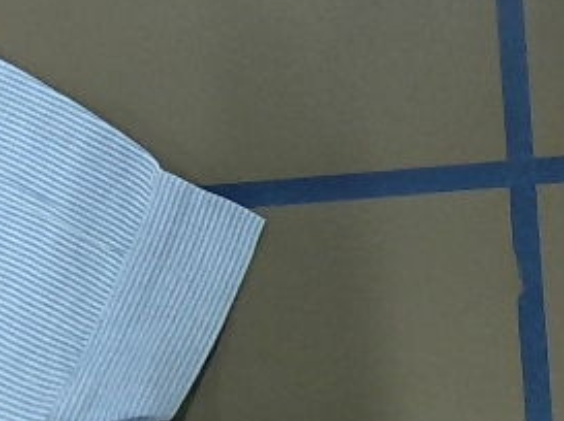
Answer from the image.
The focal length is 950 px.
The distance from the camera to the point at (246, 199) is 14.5 inches.
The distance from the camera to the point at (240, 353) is 14.4 inches.
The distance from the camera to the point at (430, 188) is 14.0 inches.
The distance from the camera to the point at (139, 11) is 15.1 inches.
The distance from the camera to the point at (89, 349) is 14.7 inches.
